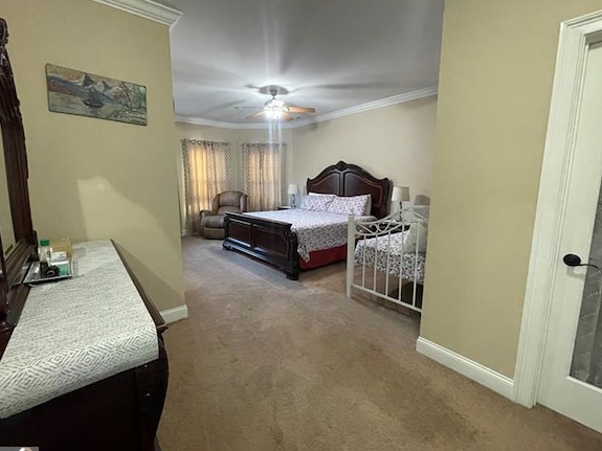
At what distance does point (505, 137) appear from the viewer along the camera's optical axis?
171 centimetres

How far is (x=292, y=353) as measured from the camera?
7.49 ft

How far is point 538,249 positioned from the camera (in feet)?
5.37

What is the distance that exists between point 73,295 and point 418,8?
9.33ft

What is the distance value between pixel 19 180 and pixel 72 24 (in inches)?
47.9

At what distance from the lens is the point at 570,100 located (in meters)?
1.48

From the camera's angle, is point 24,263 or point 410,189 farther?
point 410,189

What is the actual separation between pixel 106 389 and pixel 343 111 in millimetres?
5611

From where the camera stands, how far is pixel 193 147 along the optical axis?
20.9 ft

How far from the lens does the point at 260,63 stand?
3.28 metres

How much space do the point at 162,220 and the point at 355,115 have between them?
415 cm

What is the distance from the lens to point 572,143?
1.52m

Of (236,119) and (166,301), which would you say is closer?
(166,301)

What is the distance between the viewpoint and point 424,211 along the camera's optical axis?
4028mm

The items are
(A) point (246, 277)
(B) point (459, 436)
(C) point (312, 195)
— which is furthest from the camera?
(C) point (312, 195)

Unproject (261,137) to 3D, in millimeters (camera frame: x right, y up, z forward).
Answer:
(-953, 2105, 7118)

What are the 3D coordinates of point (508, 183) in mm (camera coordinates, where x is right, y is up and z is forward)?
(1184, 241, 1722)

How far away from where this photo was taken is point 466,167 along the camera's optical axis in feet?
6.22

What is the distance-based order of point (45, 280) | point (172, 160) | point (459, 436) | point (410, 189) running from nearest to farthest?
point (45, 280) < point (459, 436) < point (172, 160) < point (410, 189)

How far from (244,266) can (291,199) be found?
9.49ft

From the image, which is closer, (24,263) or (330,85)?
(24,263)

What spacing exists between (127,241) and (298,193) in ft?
15.7

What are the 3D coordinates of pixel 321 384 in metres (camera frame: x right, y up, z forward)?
(0.13, -1.02, 1.95)
